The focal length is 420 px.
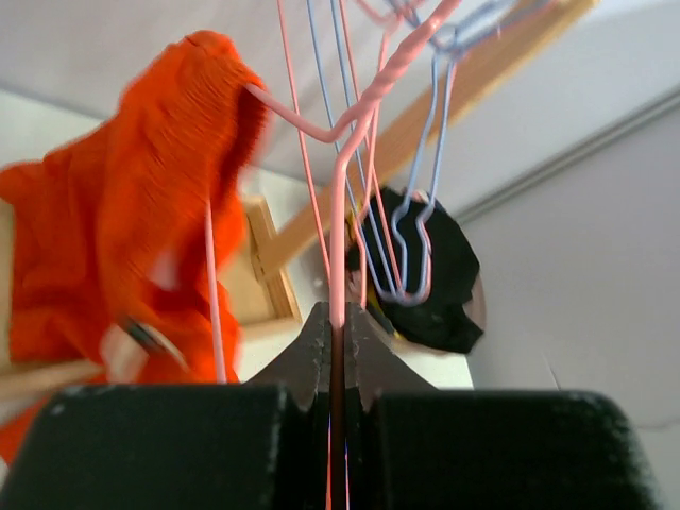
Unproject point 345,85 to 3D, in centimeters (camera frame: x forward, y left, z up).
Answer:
(64.4, -0.8, 26.2)

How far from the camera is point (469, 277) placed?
29.11 inches

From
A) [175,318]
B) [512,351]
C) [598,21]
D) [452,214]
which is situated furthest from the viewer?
[452,214]

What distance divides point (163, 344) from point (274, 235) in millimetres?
431

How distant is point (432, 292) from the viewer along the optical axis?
28.26 inches

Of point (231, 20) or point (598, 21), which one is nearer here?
point (231, 20)

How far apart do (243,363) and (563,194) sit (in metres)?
0.789

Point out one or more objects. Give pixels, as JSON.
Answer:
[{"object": "pink hanger", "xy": [338, 214]}]

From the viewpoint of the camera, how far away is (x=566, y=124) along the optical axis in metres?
0.841

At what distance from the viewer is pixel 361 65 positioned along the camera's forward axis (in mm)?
630

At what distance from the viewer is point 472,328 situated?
0.747 m

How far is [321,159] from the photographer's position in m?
0.836

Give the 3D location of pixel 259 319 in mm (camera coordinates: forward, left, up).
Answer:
(671, 131, -105)

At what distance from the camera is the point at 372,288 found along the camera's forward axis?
28.16 inches

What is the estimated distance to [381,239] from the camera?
2.282ft

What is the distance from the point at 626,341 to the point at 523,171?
43.1 centimetres

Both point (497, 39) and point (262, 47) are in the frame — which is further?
point (262, 47)

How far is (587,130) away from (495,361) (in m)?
0.564
